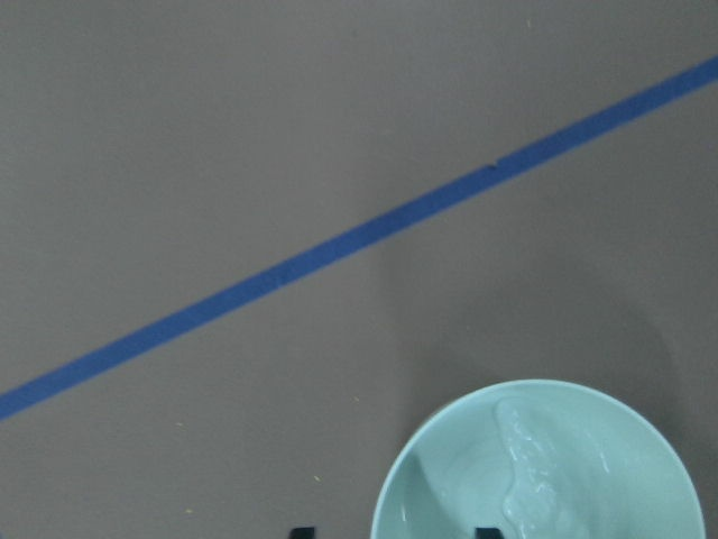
The camera sees the surface at x=371, y=300 at a depth of 22.9 centimetres.
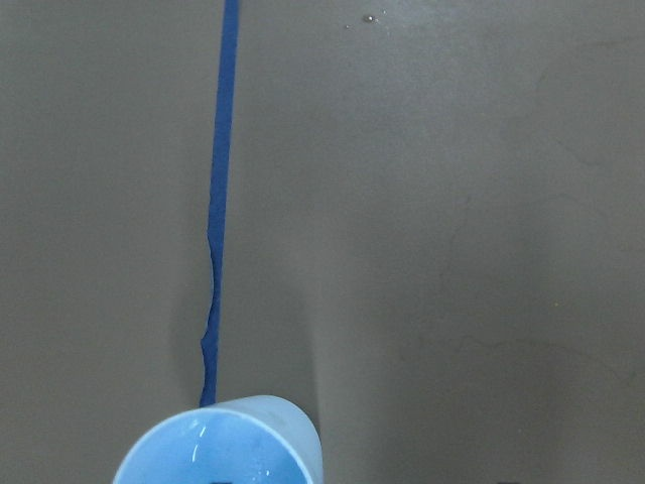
The camera sees the surface at x=71, y=35 at a depth of 28.7 centimetres.
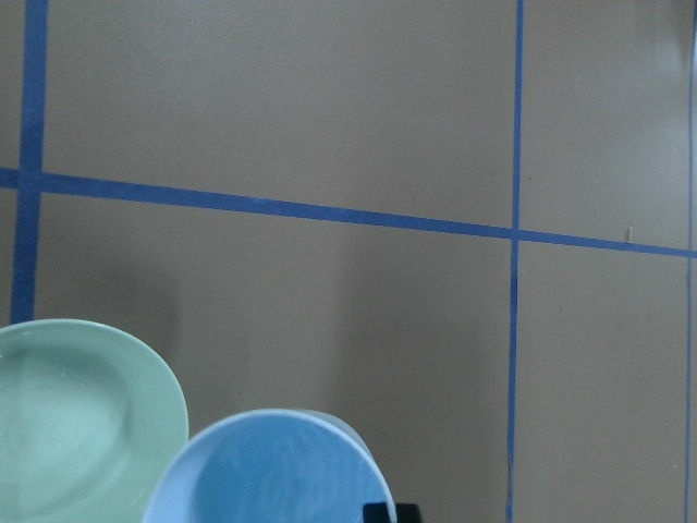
The camera sees the surface at x=212, y=462 at a depth of 19.8 centimetres.
